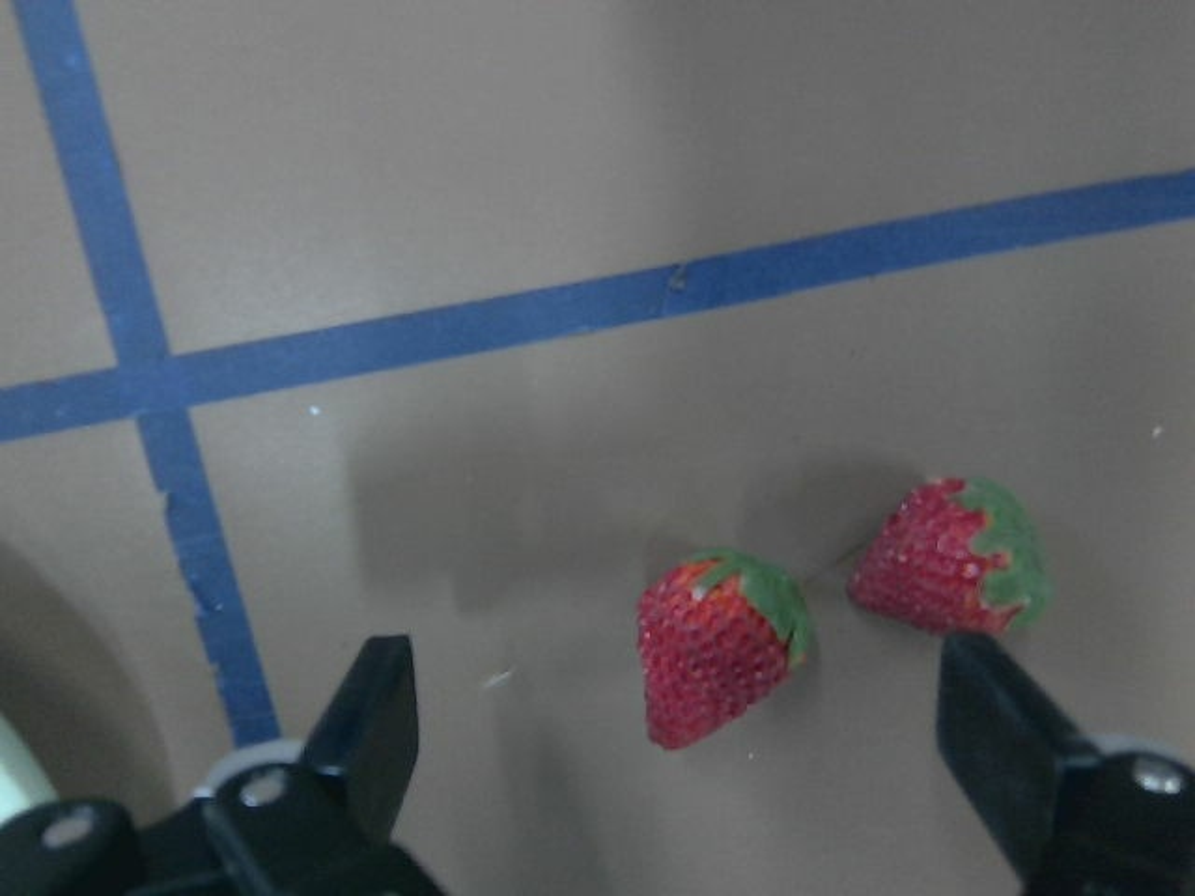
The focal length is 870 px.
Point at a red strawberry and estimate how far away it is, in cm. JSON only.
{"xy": [723, 620], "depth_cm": 16.8}
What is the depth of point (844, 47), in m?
0.163
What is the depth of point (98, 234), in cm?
15.6
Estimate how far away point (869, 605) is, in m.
0.184
